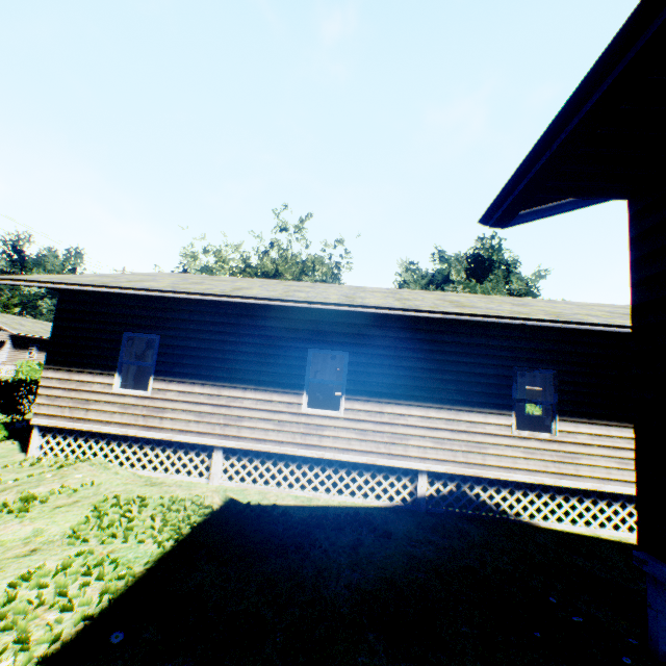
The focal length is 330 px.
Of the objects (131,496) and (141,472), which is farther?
(141,472)

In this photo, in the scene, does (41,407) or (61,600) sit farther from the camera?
(41,407)

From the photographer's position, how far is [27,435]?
36.7 ft

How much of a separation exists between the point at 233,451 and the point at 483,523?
237 inches

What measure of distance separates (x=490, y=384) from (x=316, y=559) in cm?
596

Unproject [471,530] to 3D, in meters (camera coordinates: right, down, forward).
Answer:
(2.90, 4.12, 6.96)

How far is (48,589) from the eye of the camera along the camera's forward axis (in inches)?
114

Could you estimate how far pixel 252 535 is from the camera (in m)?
4.08

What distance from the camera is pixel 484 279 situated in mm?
79062

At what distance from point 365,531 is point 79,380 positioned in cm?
814

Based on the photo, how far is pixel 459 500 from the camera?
29.0ft

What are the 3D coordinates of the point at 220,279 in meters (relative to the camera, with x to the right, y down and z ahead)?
(-4.29, -2.03, 12.64)

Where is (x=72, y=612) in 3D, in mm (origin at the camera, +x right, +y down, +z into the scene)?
(-2090, 2240, 2670)

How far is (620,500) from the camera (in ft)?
24.7

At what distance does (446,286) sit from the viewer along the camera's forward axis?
246 feet

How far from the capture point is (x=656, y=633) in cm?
280

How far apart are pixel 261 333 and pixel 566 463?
787cm

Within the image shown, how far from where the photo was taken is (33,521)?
4.03 meters

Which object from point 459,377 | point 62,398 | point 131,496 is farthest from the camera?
point 62,398

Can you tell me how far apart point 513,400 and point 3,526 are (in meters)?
9.11

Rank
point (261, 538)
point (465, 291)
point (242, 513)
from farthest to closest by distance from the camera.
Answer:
point (465, 291) → point (242, 513) → point (261, 538)

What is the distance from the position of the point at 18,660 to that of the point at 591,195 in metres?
6.15

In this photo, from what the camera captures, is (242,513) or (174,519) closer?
(174,519)
